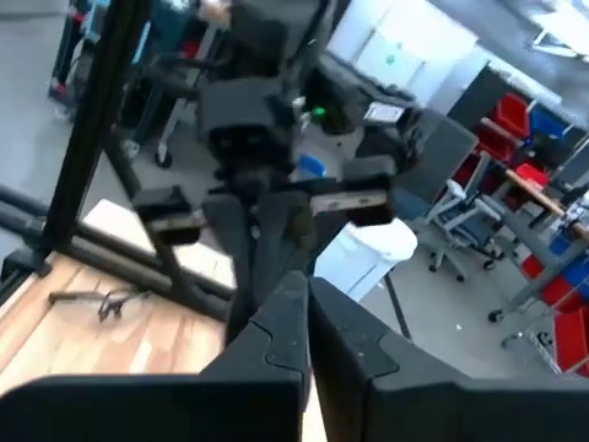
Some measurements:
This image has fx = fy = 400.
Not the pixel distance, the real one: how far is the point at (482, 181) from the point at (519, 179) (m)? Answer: 0.3m
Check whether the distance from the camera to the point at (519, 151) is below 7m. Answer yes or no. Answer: yes
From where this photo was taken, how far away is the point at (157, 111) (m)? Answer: 2.5m
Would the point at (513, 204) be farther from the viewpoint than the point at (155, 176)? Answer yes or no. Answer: yes
